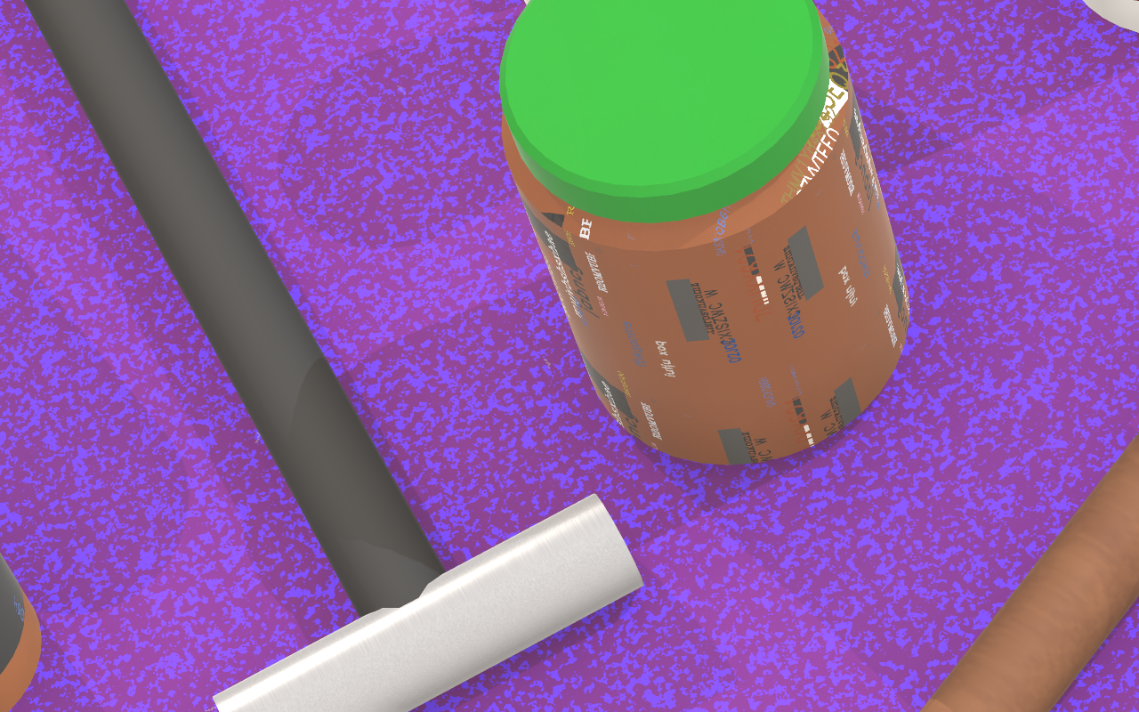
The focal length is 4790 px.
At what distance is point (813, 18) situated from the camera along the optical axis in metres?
1.16

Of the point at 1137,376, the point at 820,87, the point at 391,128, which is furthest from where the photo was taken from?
the point at 391,128

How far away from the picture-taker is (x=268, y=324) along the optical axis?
1266 millimetres

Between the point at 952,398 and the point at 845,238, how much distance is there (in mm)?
75

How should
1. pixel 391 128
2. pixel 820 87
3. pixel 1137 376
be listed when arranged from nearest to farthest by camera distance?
1. pixel 820 87
2. pixel 1137 376
3. pixel 391 128

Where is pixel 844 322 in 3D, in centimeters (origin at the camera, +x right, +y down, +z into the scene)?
(6.9, -0.8, 120.4)

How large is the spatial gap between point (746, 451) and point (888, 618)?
59mm

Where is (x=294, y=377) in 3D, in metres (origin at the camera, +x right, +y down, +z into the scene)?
(-0.072, 0.006, 1.255)

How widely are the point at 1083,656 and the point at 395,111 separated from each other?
272mm

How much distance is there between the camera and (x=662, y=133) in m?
1.15

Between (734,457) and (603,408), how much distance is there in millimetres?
45

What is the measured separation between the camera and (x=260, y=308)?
1270mm

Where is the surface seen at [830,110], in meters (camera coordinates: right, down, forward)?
(0.063, -0.059, 1.161)

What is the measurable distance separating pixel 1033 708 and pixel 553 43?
20.0 centimetres

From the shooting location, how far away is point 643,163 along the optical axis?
114.3cm

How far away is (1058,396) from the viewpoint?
1.23 meters

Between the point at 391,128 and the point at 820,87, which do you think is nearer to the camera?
the point at 820,87

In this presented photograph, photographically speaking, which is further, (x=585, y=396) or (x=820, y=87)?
(x=585, y=396)

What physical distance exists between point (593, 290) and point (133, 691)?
0.17m

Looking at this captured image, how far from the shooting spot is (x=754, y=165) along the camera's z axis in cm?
114.0

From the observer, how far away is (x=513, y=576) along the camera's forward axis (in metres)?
1.21

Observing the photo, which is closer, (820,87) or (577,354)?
(820,87)

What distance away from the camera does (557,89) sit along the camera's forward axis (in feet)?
3.81
